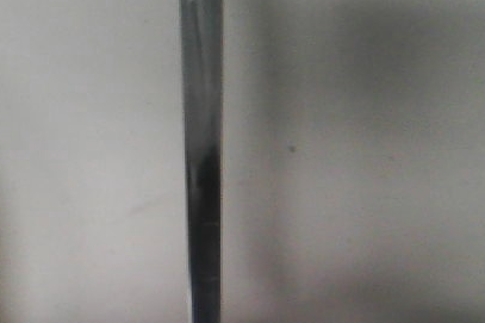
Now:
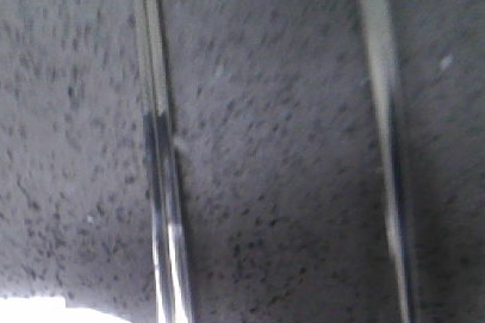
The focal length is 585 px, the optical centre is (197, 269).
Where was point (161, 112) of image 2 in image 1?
out of view
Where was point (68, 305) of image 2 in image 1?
out of view
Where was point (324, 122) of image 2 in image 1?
out of view
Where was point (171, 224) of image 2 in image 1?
out of view
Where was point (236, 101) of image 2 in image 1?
out of view
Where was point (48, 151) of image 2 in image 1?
out of view
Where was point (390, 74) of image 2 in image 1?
out of view
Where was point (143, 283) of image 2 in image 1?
out of view
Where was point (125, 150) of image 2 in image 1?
out of view
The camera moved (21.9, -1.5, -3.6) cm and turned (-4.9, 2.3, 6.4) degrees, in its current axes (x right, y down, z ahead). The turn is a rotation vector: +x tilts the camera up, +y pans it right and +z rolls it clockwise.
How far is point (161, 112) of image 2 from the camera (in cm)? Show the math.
Same point in image 1: out of view, so can't triangulate
Estimated depth ≈ 18.3 cm
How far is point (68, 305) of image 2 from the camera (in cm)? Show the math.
Same point in image 1: out of view, so can't triangulate
Estimated depth ≈ 19.2 cm
